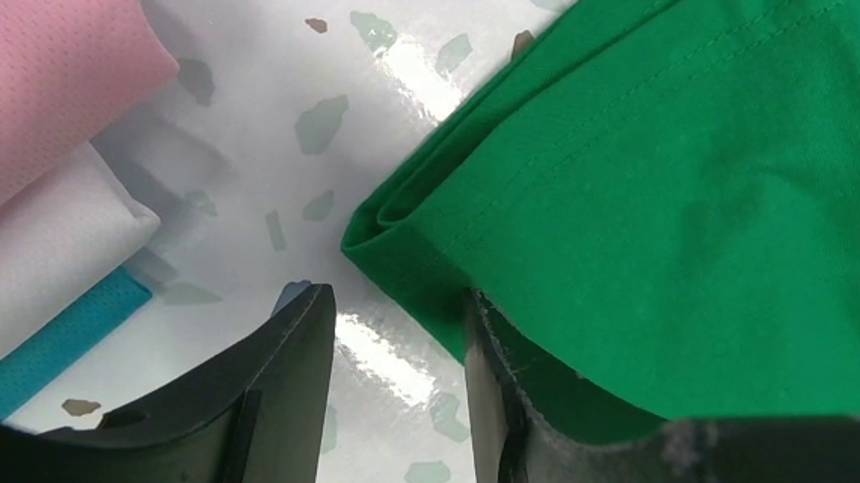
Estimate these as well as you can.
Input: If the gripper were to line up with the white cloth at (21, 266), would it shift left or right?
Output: left
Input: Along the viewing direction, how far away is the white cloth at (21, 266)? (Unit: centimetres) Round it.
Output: ~10 cm
